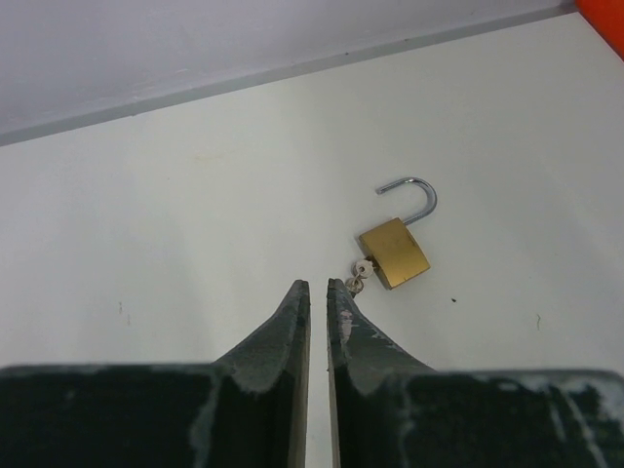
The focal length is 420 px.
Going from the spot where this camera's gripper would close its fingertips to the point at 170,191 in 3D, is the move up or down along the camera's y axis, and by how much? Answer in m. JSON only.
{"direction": "up", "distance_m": 0.068}

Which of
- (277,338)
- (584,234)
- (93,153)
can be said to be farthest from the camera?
(93,153)

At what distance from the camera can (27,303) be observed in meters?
0.44

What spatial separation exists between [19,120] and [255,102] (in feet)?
0.95

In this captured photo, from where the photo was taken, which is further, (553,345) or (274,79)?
(274,79)

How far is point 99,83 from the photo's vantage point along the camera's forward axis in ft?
1.69

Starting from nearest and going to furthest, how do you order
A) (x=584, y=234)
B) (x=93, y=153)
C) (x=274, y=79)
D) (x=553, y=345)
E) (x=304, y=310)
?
1. (x=304, y=310)
2. (x=553, y=345)
3. (x=584, y=234)
4. (x=93, y=153)
5. (x=274, y=79)

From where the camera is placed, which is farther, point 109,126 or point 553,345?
point 109,126

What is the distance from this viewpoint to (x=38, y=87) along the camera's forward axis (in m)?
0.49

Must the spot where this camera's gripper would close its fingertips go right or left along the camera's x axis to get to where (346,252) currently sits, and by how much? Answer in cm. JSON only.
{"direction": "right", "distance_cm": 3.6}

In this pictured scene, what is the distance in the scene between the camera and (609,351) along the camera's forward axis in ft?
1.38

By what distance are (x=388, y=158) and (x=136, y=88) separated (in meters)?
0.33

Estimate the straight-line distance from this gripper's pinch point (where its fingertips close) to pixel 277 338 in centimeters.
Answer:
5.7

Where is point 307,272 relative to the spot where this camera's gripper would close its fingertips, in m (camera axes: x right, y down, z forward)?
(-0.007, 0.022, 0.303)

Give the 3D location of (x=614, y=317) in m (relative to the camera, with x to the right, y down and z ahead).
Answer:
(0.323, 0.089, 0.435)

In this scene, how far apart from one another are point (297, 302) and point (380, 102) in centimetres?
47.5

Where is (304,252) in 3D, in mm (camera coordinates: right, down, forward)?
(-8, 20, 462)

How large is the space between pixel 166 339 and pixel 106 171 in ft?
0.71

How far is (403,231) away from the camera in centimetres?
45.4

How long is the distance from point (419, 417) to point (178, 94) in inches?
23.04

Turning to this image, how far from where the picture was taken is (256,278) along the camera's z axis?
1.473 feet

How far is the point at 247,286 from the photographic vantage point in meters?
0.45

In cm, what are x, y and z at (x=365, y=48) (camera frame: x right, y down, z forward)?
(7.5, -26.0, 58.7)

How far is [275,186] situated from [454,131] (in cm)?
23.9

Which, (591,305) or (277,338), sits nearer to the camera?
(277,338)

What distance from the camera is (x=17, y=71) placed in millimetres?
468

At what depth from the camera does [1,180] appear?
492 millimetres
